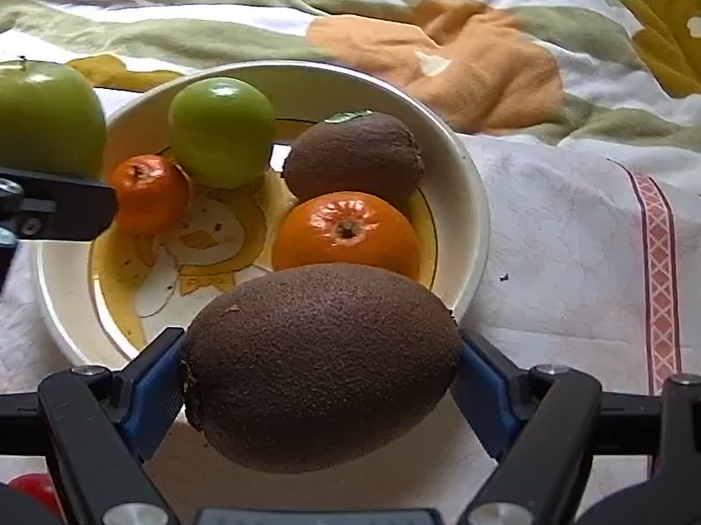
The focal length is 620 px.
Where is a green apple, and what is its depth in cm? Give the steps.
Location: (221, 122)
Opposite edges: (221, 77), (221, 187)
Span in pixels = 187 - 77 = 110 px
Physical span: about 5.2 cm
Distance = focal length * physical span / span in pixels = 620 * 5.2 / 110 = 29.3 cm
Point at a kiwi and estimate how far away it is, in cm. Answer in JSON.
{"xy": [317, 363], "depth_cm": 11.4}
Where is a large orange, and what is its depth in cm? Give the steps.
Location: (340, 227)
Opposite edges: (279, 227), (417, 238)
Span in pixels = sqrt((417 - 279)^2 + (238 - 227)^2) = 138 px
Physical span: about 5.4 cm
Distance = focal length * physical span / span in pixels = 620 * 5.4 / 138 = 24.3 cm
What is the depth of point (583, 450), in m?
0.072
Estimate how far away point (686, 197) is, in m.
0.302
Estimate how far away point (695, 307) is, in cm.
25.1
